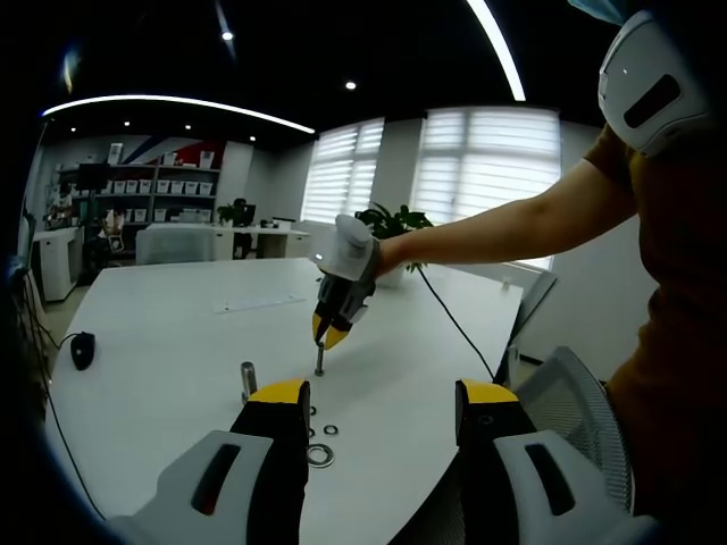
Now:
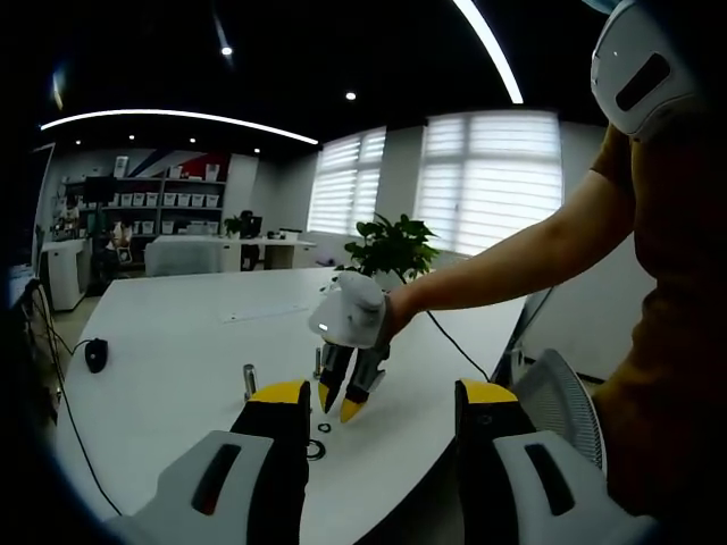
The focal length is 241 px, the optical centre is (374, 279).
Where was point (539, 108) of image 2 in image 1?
[540, 106]
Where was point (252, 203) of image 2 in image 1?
[246, 192]
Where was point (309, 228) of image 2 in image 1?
[303, 218]
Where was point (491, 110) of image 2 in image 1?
[492, 106]
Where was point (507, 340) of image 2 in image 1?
[508, 337]
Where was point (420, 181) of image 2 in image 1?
[417, 173]
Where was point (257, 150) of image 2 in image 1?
[252, 138]
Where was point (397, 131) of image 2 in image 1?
[395, 122]
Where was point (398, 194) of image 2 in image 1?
[394, 186]
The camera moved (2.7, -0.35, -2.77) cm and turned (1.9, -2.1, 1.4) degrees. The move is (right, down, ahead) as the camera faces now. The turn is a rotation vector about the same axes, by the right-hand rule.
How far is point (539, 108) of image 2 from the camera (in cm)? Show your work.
Match in image 1: (540, 106)
Lens distortion: too large to triangulate
Depth ≈ 163.1 cm
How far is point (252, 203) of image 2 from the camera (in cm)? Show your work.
Match in image 1: (246, 192)
Lens distortion: too large to triangulate
Depth ≈ 430.8 cm
